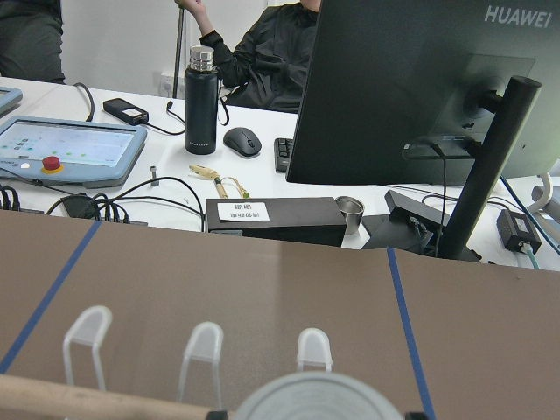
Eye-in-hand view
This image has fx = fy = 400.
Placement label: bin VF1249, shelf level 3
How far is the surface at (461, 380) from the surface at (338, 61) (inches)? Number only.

15.3

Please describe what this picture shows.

The picture shows a white work table holding electronic devices, cables, a dark bottle and a large display, with a brown surface marked by blue lines in the foreground and people partly visible behind the table.

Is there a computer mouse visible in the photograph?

Yes, a computer mouse is visible.

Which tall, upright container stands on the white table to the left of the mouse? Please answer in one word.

Bottle

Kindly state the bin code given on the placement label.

The bin code is VF1249.

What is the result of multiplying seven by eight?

Fifty-six

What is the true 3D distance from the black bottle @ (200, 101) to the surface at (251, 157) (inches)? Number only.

6.7

